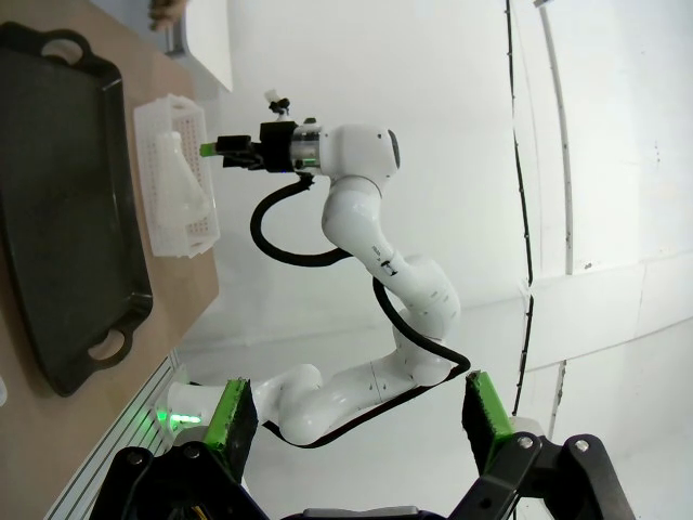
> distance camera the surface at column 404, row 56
131 centimetres
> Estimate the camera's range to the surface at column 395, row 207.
146 centimetres
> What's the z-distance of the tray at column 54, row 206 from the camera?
36 centimetres
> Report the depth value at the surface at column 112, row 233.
50 centimetres
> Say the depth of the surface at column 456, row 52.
131 centimetres
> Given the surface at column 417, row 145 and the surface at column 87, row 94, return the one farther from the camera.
the surface at column 417, row 145
